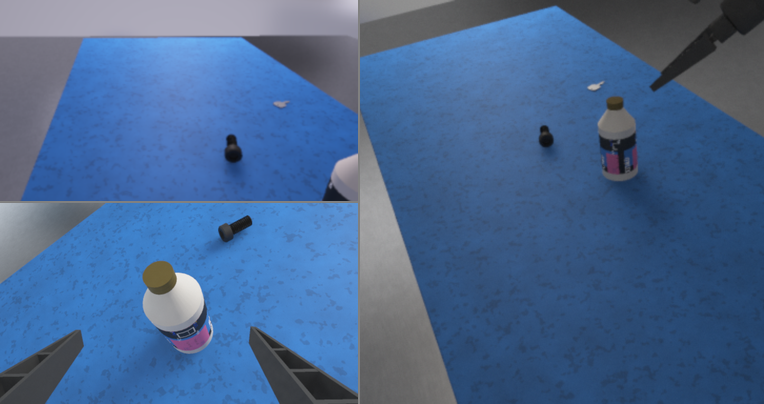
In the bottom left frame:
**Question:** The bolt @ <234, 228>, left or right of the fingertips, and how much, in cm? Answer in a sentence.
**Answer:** Compared with the fingertips, the bolt @ <234, 228> sits off to the side by 10.4 centimetres to the right.

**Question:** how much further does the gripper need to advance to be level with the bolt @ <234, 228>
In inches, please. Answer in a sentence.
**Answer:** In the pointing direction, the distance still to close between the jaws and the bolt @ <234, 228> is 10.8 inches.

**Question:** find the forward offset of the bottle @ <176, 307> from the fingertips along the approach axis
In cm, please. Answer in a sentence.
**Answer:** To be level with the bottle @ <176, 307>, the gripper must still advance 7.7 centimetres.

